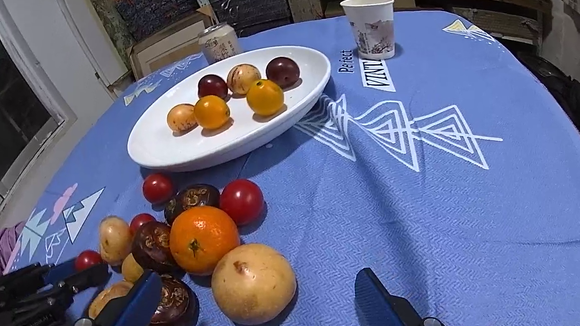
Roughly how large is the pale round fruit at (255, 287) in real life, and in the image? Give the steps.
Physical size ≈ 4.2 cm
Edges: (224, 255), (280, 312)
Size in the image = √((280 − 224)² + (312 − 255)²) = 80 px
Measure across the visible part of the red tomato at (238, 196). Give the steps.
Physical size ≈ 3.1 cm
Edges: (226, 185), (259, 216)
Size in the image = √((259 − 226)² + (216 − 185)²) = 45 px
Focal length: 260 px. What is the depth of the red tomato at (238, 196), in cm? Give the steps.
Depth = focal length × physical size ÷ size in the image = 260 × 3.1 ÷ 45 = 17.9 cm
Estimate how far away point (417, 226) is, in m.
0.129
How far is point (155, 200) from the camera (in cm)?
22.5
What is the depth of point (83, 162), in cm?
42.1
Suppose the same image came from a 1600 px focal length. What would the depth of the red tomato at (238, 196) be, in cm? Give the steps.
Depth = focal length × physical size ÷ size in the image = 1600 × 3.1 ÷ 45 = 110.2 cm
